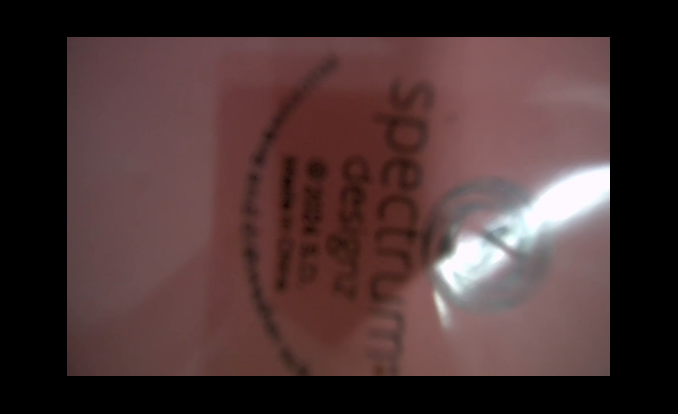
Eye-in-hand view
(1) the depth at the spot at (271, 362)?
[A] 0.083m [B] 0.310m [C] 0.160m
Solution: [A]
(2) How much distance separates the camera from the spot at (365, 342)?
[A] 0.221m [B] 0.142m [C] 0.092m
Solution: [C]
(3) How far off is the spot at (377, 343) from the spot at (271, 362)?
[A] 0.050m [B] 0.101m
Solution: [A]
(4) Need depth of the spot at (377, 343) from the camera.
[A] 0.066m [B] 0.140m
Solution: [A]
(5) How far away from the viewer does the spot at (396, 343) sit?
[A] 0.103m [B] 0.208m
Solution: [A]
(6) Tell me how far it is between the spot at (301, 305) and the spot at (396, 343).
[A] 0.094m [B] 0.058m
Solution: [B]
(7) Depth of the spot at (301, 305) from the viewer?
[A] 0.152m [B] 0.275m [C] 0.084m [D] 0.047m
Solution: [C]
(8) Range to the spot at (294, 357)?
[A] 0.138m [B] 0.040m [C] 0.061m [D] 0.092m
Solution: [C]
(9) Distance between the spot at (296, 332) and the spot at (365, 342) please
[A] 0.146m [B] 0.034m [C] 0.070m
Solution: [B]
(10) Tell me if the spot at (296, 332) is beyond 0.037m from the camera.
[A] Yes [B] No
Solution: [A]
